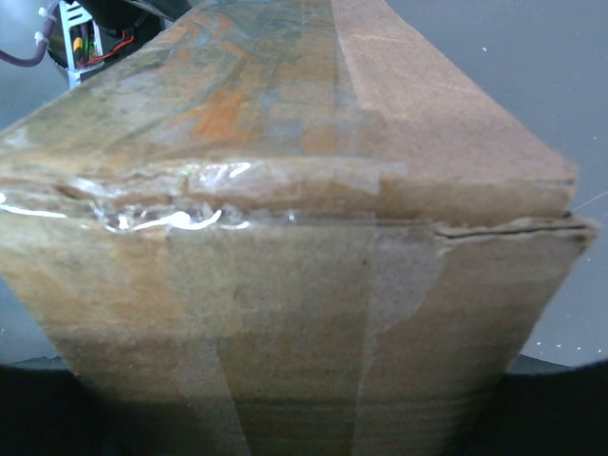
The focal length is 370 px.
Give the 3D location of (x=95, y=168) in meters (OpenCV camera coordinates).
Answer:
(-0.026, -0.008, 0.046)

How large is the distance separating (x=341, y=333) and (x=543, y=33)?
39.9cm

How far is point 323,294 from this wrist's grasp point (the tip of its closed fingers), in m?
0.099

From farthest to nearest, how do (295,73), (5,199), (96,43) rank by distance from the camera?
(96,43)
(295,73)
(5,199)

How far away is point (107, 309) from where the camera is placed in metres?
0.053

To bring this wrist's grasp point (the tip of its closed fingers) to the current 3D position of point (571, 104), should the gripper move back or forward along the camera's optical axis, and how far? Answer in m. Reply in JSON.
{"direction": "forward", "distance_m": 0.173}

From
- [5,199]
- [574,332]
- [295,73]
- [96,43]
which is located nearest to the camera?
[5,199]

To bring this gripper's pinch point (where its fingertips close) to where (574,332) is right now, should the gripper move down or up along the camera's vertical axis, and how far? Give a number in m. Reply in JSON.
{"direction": "down", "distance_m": 0.064}

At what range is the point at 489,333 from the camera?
0.055 metres

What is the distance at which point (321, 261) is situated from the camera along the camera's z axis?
0.161 feet

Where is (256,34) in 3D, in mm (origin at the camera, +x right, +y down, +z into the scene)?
(-11, -46, 87)

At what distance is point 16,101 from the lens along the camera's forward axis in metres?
0.420

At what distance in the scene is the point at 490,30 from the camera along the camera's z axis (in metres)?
0.339

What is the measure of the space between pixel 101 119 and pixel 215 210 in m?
0.025

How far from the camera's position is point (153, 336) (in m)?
0.055

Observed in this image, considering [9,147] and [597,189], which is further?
[597,189]

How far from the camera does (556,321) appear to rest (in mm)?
308

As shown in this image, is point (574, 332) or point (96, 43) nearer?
point (574, 332)

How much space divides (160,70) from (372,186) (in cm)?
5.0

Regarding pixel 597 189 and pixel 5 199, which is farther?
pixel 597 189

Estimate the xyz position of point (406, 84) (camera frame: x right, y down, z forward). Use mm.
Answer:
(18, -26, 66)

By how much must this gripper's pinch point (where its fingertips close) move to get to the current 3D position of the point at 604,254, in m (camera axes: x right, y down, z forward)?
(0.255, -0.001, 0.158)

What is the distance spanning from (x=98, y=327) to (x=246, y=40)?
67 millimetres

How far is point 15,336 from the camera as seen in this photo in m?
0.390

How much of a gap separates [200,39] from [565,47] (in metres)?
0.372

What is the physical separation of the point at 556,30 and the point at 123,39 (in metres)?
0.422

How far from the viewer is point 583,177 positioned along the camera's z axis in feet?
1.034
